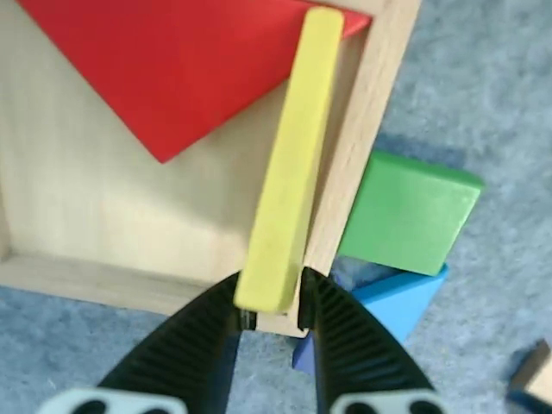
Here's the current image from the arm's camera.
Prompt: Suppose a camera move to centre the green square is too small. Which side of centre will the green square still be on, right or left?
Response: Right

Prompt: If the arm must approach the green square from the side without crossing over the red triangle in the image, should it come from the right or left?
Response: Right

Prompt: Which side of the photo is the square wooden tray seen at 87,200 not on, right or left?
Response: Right

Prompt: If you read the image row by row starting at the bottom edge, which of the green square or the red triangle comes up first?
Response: The green square

